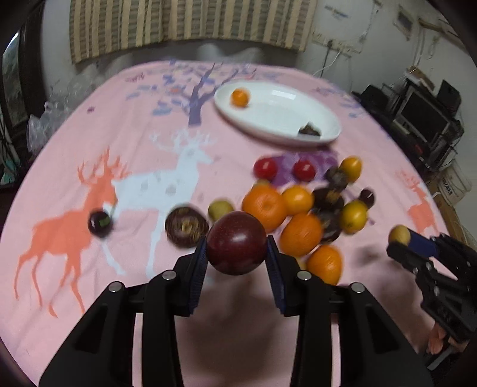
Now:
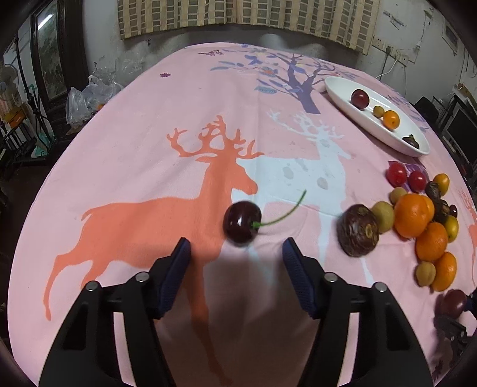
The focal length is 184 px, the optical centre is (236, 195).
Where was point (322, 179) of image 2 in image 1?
[172, 186]
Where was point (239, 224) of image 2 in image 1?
[93, 225]
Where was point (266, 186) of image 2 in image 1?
[124, 198]
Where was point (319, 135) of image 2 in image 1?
[188, 146]
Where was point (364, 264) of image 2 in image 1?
hidden
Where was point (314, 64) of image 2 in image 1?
[231, 71]
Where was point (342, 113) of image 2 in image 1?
[223, 118]
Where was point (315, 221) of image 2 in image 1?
[153, 220]
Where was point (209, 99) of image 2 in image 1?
[111, 131]
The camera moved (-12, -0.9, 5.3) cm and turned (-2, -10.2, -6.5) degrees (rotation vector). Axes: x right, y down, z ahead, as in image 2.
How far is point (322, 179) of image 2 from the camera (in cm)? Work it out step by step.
Same point in image 1: (172, 186)
Lens distortion: too large to triangulate
Depth by eye ≈ 16.5 cm
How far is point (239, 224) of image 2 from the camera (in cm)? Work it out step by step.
Same point in image 1: (93, 225)
Lens distortion: too large to triangulate
Depth by eye ≈ 11.0 cm
